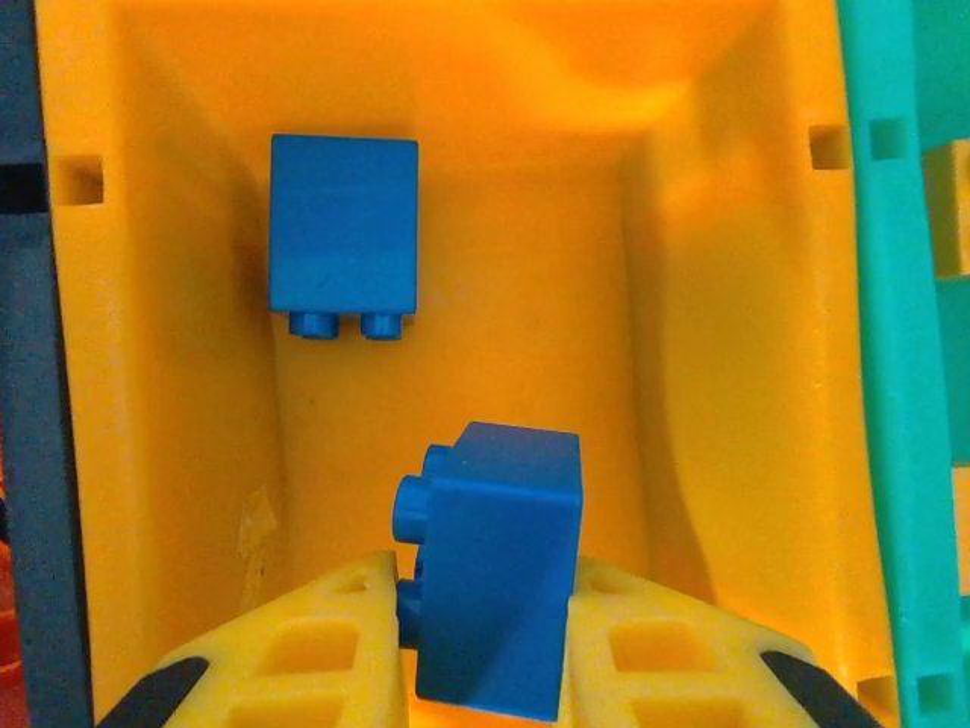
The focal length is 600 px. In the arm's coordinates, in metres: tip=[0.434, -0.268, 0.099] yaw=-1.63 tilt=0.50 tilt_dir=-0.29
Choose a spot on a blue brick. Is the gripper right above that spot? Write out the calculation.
Blue brick: at (493, 584)
Going straight down, the gripper lands at: (481, 591)
Error right in the image ≈ -0.001 m
Error up in the image ≈ 0.008 m
Image right, in the arm's axes = (cos(yaw), sin(yaw)) = (cos(-1.63), sin(-1.63)) = (-0.059, -0.998)
Image up, in the arm's axes = (-sin(yaw), cos(yaw)) = (0.998, -0.059)
Move = error right · image right + error up · image up = -0.001 · (-0.059, -0.998) + 0.008 · (0.998, -0.059) = (0.008, 0.001) m
New position = tip + move = (0.434, -0.268) + (0.008, 0.001) = (0.442, -0.267) m
Distance to move = √(0.008² + 0.001²) = 0.008 m
Lined up (within 0.02 m)? 0.008 < 0.02, so yes
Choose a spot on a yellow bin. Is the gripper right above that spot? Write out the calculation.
Yellow bin: at (152, 457)
Going straight down, the gripper lands at: (481, 591)
Error right in the image ≈ -0.048 m
Error up in the image ≈ 0.022 m
Image right, in the arm's axes = (cos(yaw), sin(yaw)) = (cos(-1.63), sin(-1.63)) = (-0.059, -0.998)
Image up, in the arm's axes = (-sin(yaw), cos(yaw)) = (0.998, -0.059)
Move = error right · image right + error up · image up = -0.048 · (-0.059, -0.998) + 0.022 · (0.998, -0.059) = (0.025, 0.047) m
New position = tip + move = (0.434, -0.268) + (0.025, 0.047) = (0.459, -0.221) m
Distance to move = √(0.025² + 0.047²) = 0.053 m
Lined up (within 0.02 m)? 0.053 ≥ 0.02, so no
